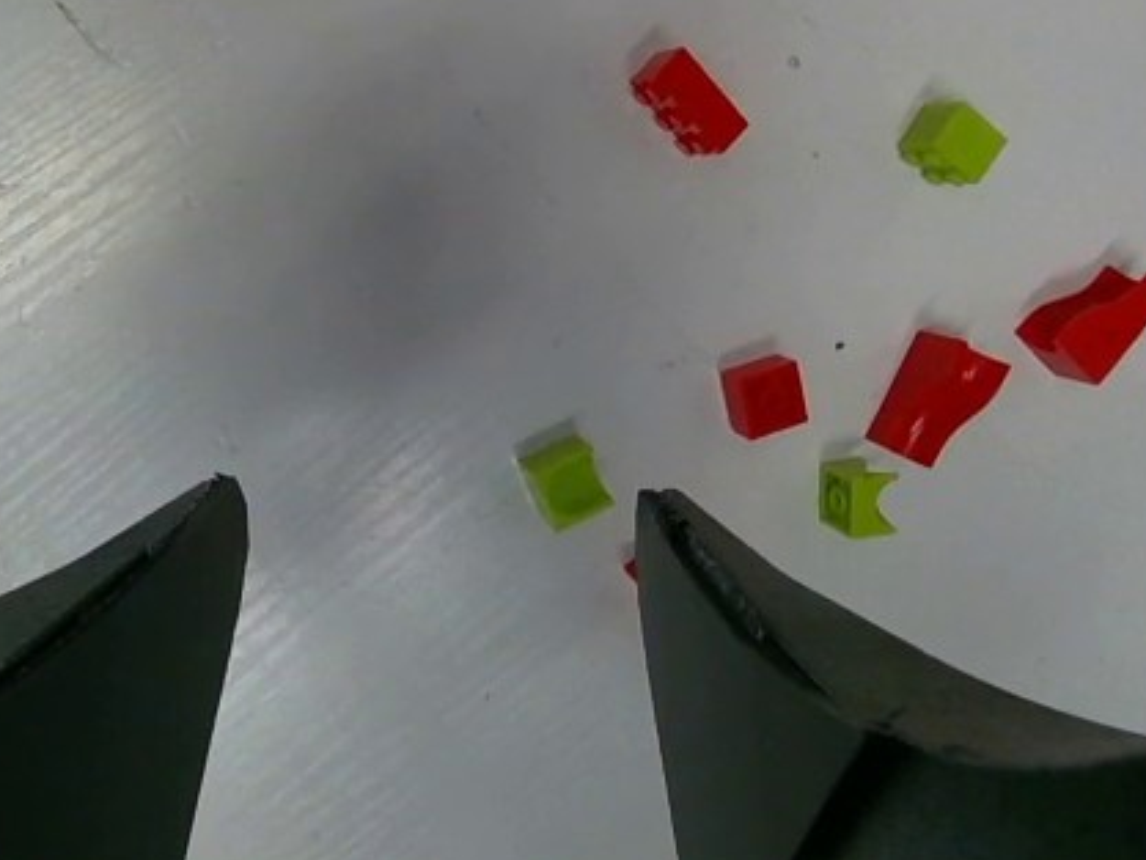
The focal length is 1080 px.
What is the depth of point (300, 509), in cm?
24.9
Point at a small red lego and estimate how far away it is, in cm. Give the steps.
Location: (944, 383)
Edges: (909, 457), (967, 344)
Size in pixels = √((967 − 909)² + (457 − 344)²) = 127 px
True size ≈ 3.2 cm
Depth = focal length × true size / size in pixels = 1080 × 3.2 / 127 = 27.2 cm
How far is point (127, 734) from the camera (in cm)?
10.0
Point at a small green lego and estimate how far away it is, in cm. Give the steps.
Location: (952, 138)
Edges: (927, 180), (976, 109)
Size in pixels = √((976 − 927)² + (180 − 109)²) = 86 px
True size ≈ 2.0 cm
Depth = focal length × true size / size in pixels = 1080 × 2.0 / 86 = 25.1 cm
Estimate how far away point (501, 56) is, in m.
0.24
